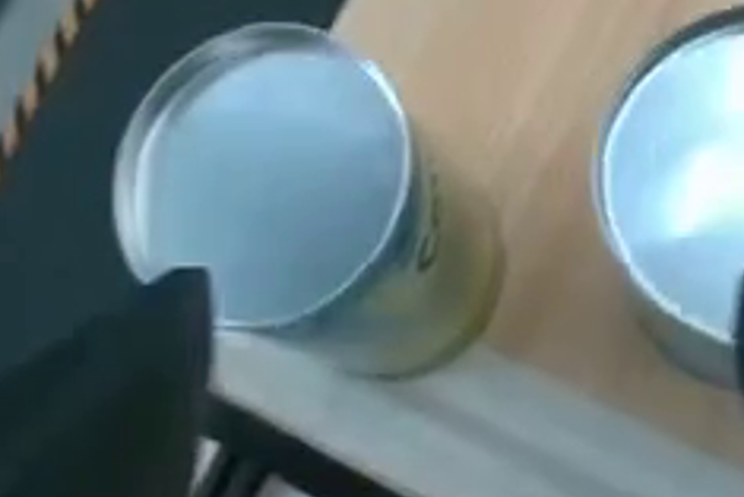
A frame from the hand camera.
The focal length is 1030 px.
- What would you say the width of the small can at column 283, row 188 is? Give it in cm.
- around 5.7 cm
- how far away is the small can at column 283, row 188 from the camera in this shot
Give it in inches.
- around 8.3 in
